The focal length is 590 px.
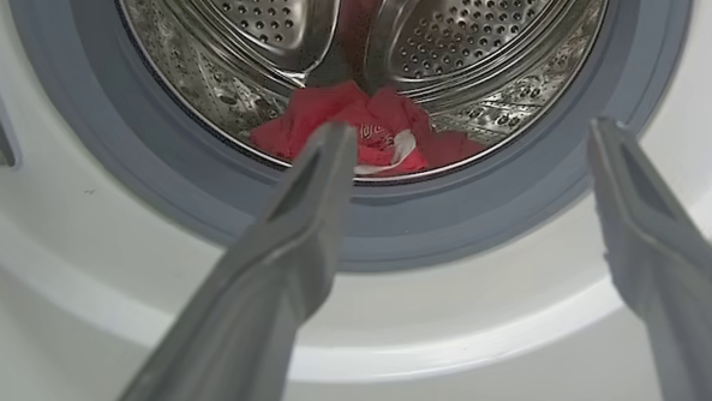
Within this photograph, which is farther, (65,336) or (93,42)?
(65,336)

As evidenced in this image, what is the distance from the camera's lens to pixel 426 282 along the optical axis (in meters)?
0.405

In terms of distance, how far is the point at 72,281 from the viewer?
0.406 metres

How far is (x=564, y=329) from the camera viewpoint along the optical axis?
40.1cm

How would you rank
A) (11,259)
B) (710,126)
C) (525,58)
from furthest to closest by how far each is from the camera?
(525,58) > (11,259) > (710,126)

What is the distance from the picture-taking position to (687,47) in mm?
290

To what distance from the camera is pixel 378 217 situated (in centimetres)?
40.8

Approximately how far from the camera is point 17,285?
0.391 m

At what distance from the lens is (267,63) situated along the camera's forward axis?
72.8cm

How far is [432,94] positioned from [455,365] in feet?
1.257

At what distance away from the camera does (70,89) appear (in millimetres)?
332

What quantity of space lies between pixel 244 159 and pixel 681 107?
297 mm

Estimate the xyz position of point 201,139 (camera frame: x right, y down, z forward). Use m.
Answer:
(-0.102, -0.042, 0.426)

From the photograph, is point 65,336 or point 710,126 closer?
point 710,126

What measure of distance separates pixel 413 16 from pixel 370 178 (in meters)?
0.298

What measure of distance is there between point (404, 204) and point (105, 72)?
0.196 meters

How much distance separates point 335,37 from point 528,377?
1.463 ft

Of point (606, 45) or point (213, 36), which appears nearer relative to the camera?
point (606, 45)

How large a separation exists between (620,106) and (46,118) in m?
0.310

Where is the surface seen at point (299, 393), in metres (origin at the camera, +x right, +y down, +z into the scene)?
(-0.035, 0.129, 0.443)

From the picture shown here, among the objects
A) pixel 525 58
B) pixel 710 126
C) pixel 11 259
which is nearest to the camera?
pixel 710 126

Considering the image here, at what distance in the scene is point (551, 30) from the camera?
65.9 centimetres

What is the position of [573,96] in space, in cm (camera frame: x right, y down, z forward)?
(14.0, -6.6, 36.6)
